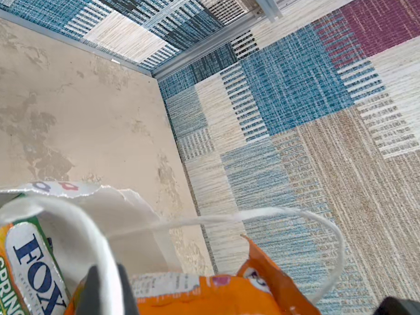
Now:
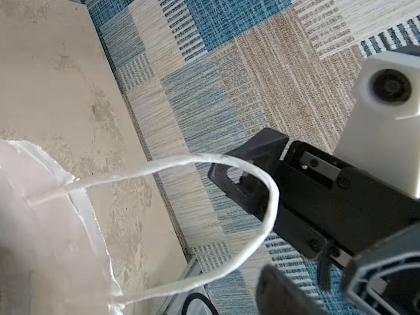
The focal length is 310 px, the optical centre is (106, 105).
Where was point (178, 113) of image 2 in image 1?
[236, 190]
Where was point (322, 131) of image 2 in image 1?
[387, 228]
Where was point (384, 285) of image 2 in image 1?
moved
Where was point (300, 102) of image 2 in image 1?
[362, 196]
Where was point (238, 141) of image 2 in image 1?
[297, 226]
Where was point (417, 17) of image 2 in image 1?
out of view
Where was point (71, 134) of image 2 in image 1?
[140, 190]
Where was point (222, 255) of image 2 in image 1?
out of view
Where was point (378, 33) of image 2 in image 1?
out of view
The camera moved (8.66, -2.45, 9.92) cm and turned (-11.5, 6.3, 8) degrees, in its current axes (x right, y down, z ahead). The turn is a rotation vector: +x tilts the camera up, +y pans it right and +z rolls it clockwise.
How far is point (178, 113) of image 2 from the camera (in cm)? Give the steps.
Match in image 1: (236, 190)
Lens distortion: small, but non-square pixels can throw off triangulation
Depth ≈ 80.7 cm
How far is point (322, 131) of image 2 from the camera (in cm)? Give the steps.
Match in image 1: (387, 228)
Lens distortion: small, but non-square pixels can throw off triangulation
Depth ≈ 62.8 cm
